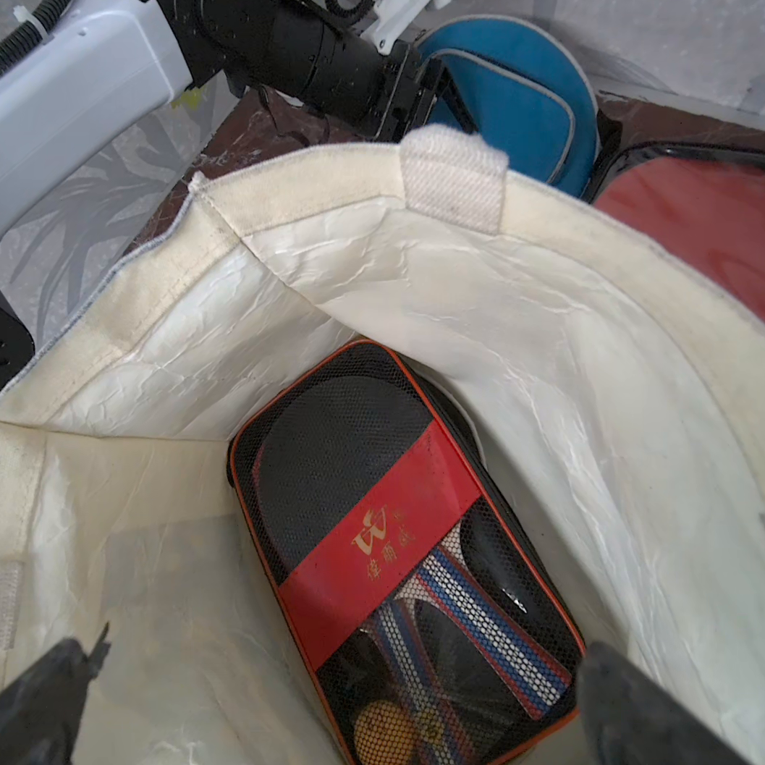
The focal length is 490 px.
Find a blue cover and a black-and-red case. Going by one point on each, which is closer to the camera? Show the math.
Blue cover: pixel (519, 79), depth ≈ 44.0 cm
Black-and-red case: pixel (437, 635), depth ≈ 31.6 cm
Depths: 31.6 < 44.0
Closer to the camera: black-and-red case
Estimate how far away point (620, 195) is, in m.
0.404
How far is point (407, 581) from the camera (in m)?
0.330
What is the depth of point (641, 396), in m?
0.177
